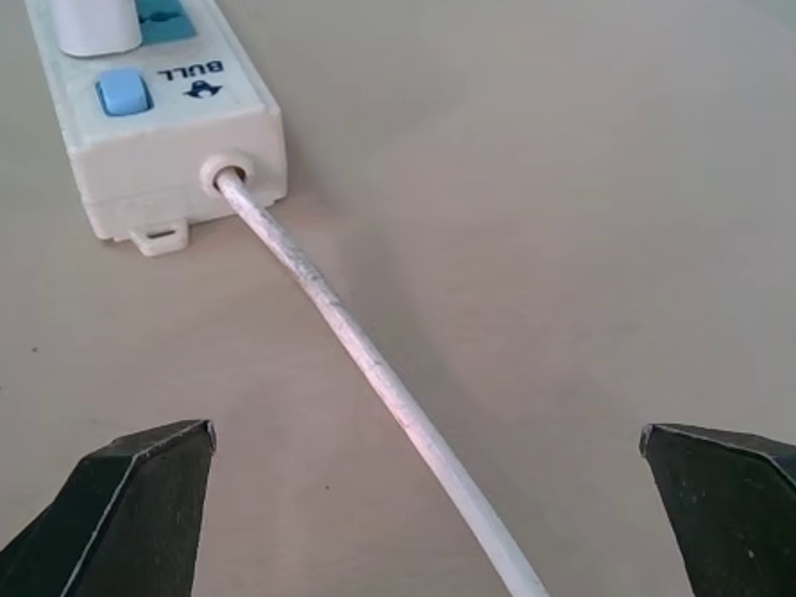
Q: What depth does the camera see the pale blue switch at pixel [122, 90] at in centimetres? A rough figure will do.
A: 19
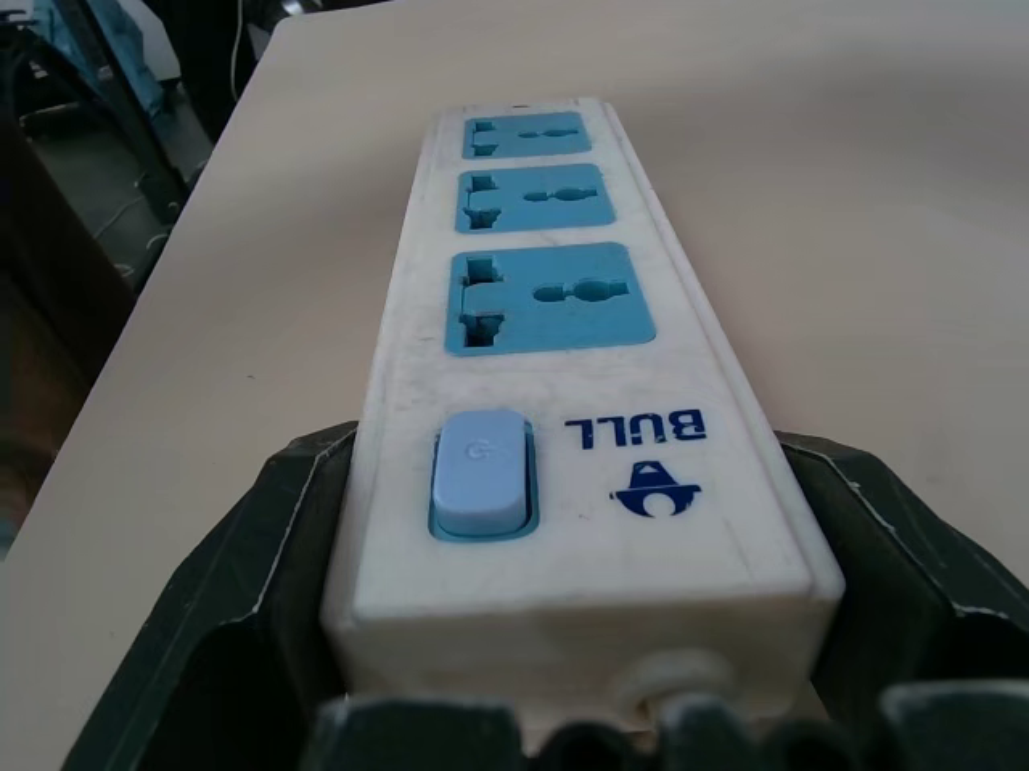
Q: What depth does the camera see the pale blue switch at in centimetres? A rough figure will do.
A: 7
